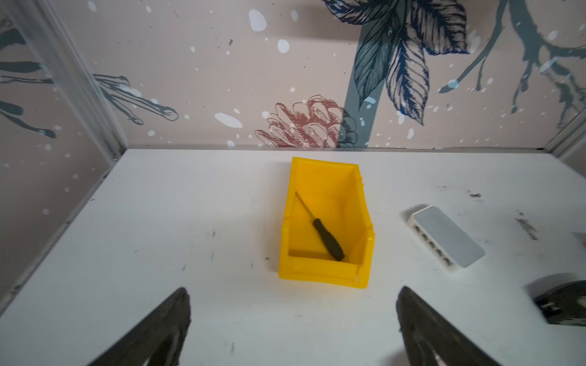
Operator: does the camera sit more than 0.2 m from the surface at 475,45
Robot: yes
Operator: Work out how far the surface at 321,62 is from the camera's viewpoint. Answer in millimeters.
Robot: 433 mm
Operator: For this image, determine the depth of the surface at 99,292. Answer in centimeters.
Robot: 27 cm
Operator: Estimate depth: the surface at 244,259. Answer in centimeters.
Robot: 32 cm
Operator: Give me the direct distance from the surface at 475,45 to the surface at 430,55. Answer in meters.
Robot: 0.09 m
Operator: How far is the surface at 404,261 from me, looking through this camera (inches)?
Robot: 13 in
